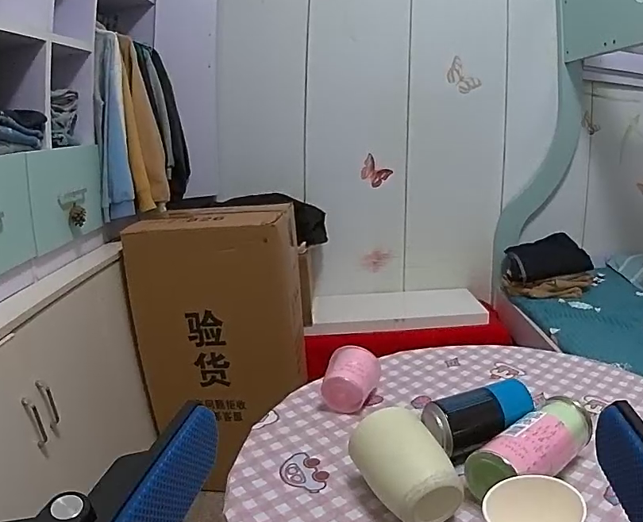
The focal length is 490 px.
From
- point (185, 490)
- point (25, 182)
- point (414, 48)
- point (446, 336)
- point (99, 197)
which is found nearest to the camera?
point (185, 490)

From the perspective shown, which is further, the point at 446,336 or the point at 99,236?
the point at 446,336

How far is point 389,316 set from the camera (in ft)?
5.620

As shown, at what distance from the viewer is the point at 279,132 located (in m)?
1.830

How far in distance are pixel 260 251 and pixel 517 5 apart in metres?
1.451

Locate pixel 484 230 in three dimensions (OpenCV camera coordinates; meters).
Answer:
(0.662, -0.127, 1.909)

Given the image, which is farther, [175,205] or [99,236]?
[175,205]

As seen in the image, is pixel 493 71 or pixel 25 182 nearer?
pixel 25 182

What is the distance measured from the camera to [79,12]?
1177 mm

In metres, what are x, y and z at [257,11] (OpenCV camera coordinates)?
(-0.280, -0.958, 1.710)

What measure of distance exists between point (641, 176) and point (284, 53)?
161.2 cm

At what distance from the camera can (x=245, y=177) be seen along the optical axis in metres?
1.873

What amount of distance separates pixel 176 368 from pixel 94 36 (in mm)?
979

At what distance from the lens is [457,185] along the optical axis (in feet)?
6.124

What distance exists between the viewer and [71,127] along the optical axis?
1240 millimetres

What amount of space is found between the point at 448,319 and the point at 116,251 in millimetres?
1108

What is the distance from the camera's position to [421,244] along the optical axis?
1930 millimetres

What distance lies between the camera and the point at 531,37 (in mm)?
1699

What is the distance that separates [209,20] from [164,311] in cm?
110.9

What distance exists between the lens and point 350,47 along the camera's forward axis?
5.719 feet

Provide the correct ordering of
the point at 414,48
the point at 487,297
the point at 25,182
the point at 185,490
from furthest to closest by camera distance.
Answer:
the point at 487,297 > the point at 414,48 > the point at 25,182 > the point at 185,490

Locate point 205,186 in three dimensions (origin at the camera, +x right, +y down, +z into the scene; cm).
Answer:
(-44.9, -28.0, 181.7)

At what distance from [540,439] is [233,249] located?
0.927m
